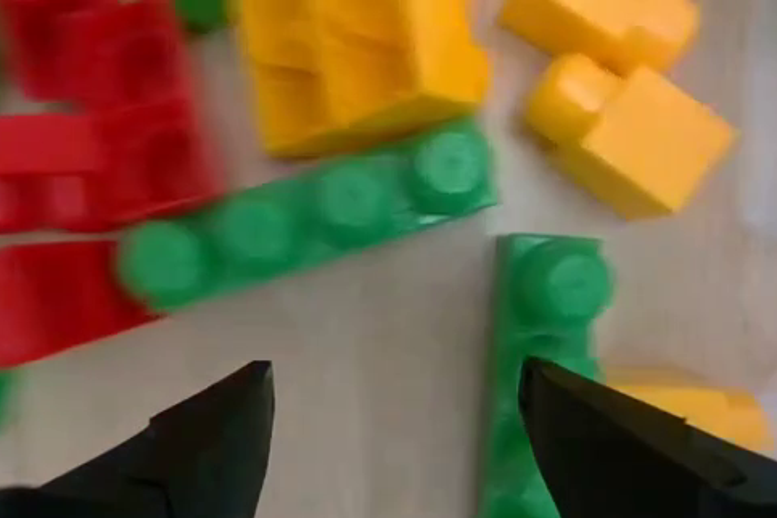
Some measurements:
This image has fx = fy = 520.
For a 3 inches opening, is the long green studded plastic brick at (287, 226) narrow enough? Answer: yes
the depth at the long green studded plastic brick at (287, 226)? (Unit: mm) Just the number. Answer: 161
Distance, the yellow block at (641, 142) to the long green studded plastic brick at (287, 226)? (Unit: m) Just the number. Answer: 0.111
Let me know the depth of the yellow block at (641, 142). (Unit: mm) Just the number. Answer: 158
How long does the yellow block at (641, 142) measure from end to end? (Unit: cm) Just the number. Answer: 5.8
